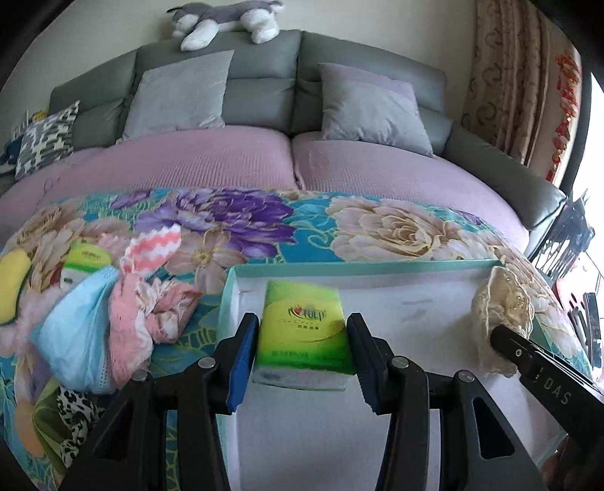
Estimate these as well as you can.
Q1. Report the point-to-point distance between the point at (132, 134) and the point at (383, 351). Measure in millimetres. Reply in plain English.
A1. The estimated distance from the point at (383, 351) to the point at (132, 134) is 881 millimetres.

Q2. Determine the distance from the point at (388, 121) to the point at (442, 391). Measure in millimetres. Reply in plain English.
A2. Straight-line distance, the point at (388, 121) to the point at (442, 391): 780 millimetres.

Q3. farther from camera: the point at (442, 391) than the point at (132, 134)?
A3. No

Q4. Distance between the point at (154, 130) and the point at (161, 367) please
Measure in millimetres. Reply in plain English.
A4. The distance from the point at (154, 130) to the point at (161, 367) is 755 millimetres.

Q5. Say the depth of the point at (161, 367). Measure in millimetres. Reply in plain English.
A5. The camera is separated from the point at (161, 367) by 126 millimetres.

